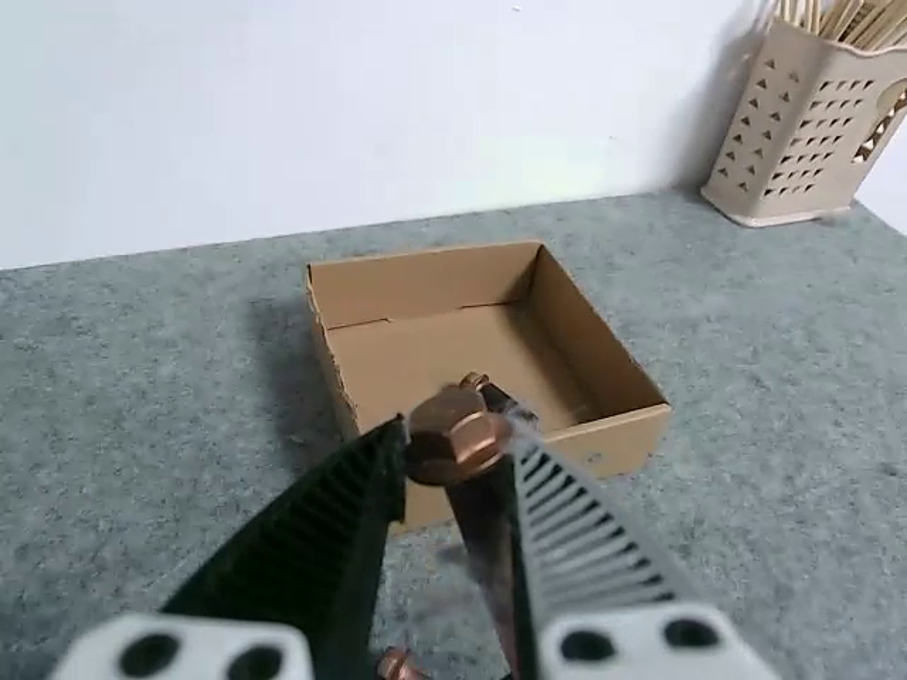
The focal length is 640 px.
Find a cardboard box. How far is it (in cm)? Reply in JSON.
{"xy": [407, 322], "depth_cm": 41.0}
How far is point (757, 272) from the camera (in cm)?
51.2
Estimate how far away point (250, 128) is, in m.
0.405
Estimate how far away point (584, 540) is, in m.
0.088
